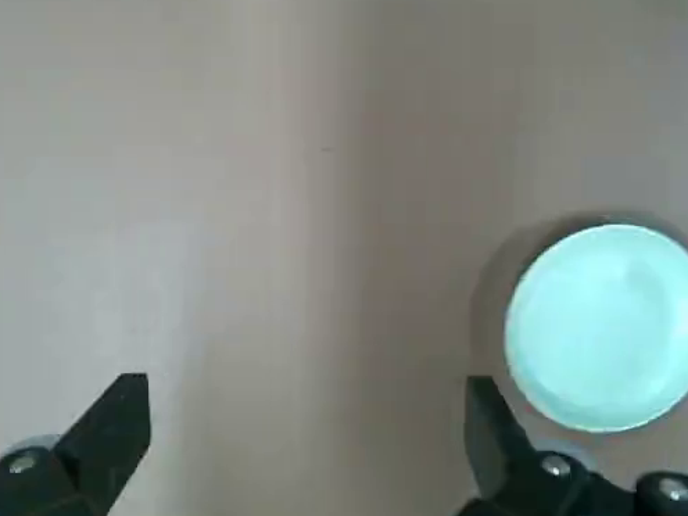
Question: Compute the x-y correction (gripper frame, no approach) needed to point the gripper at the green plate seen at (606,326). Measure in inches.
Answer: 10.1 inches right, 4.2 inches down.

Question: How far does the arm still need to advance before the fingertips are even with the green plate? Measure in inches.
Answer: 13.7 inches.

